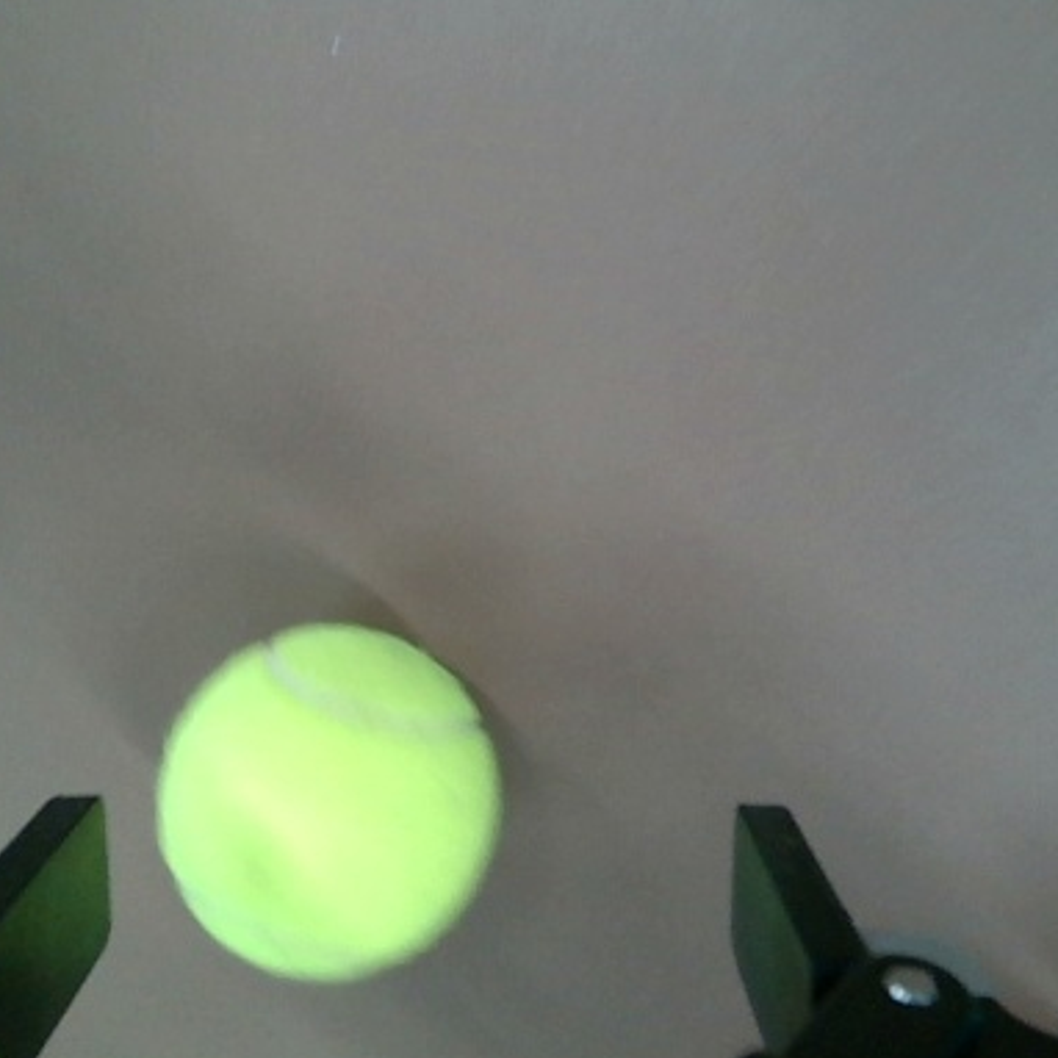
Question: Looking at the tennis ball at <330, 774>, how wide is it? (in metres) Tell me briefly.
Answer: The real-world width of the tennis ball at <330, 774> is close to 0.064 m.

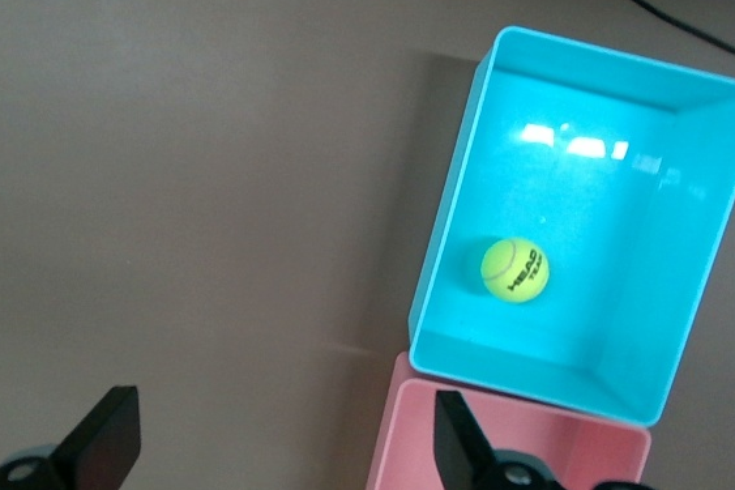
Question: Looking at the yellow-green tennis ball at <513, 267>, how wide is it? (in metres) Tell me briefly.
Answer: The real-world width of the yellow-green tennis ball at <513, 267> is close to 0.065 m.

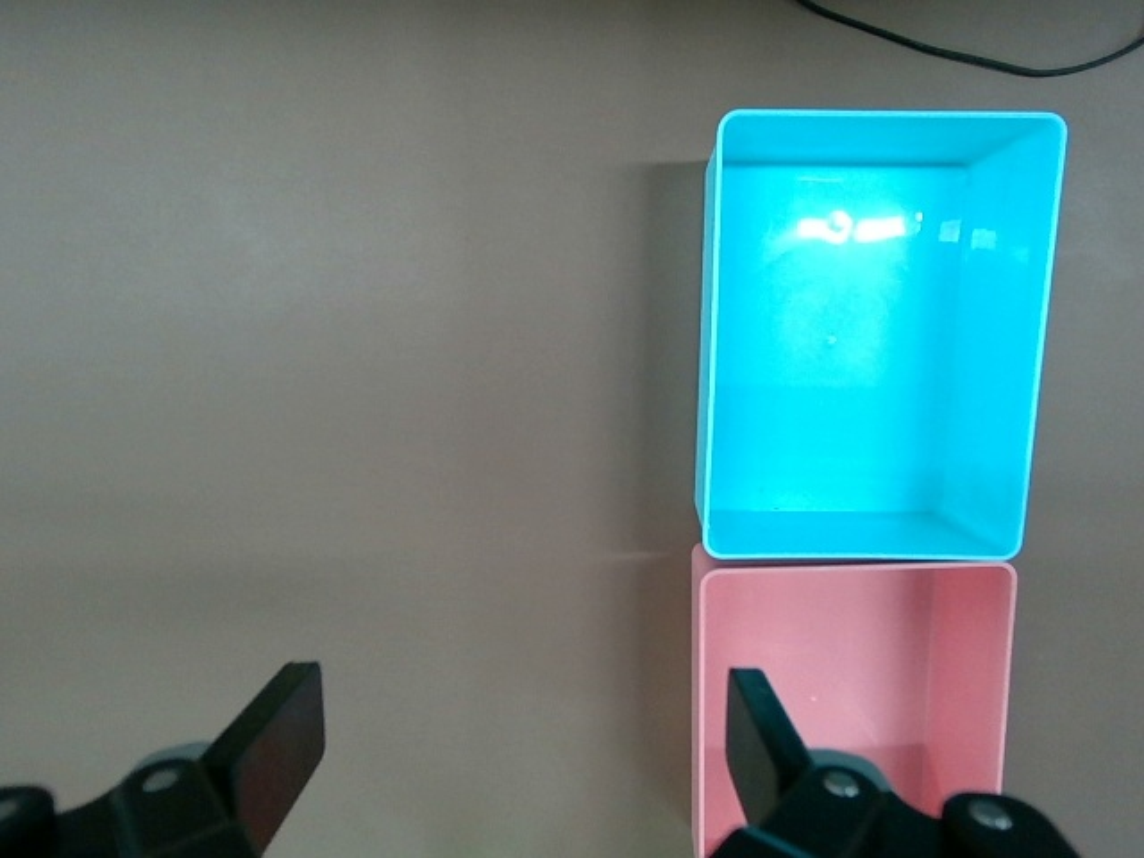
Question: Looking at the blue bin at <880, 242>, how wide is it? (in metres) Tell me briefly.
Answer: The real-world width of the blue bin at <880, 242> is close to 0.245 m.

